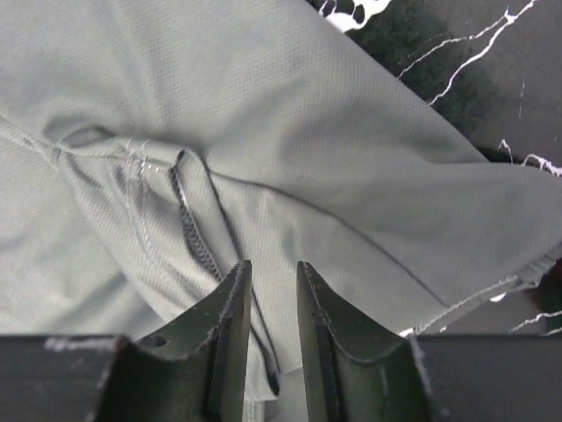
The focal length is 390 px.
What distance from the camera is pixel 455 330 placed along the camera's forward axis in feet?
0.634

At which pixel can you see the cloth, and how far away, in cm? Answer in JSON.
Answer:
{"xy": [255, 97], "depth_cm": 16.0}

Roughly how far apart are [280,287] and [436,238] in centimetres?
7.8

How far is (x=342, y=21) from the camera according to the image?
5.78 inches

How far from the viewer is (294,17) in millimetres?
147

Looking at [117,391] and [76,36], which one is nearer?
[117,391]

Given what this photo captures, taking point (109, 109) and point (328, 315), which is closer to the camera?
point (328, 315)

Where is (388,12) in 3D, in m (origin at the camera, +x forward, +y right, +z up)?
(0.145, 0.040, 0.074)

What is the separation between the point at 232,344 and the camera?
0.097m

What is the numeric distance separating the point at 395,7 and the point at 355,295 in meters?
0.126

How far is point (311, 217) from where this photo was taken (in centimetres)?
17.6

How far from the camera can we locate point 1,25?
0.515ft

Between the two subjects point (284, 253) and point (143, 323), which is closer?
point (284, 253)

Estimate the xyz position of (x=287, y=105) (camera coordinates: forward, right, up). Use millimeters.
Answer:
(159, 3, 43)

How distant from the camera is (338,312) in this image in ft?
0.303

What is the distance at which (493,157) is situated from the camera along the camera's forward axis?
0.161 meters

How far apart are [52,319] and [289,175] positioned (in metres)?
0.160

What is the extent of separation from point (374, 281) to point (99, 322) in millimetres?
151
